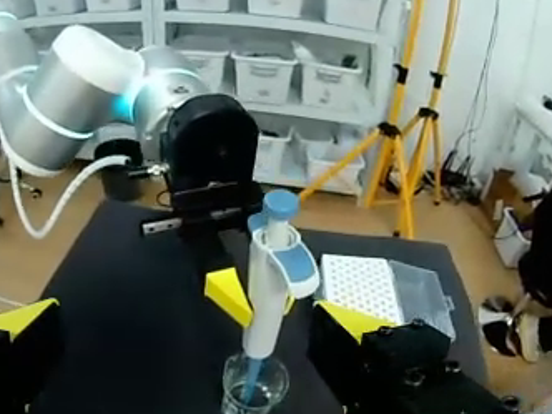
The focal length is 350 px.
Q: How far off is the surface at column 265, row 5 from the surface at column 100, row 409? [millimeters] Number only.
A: 1564
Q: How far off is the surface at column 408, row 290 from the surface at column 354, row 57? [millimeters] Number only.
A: 1427
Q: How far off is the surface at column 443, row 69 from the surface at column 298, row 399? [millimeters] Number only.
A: 1745
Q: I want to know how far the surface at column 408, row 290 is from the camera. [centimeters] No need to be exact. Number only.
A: 52
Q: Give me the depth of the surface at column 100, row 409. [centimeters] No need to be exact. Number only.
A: 32
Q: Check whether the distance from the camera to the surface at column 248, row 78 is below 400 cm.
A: yes
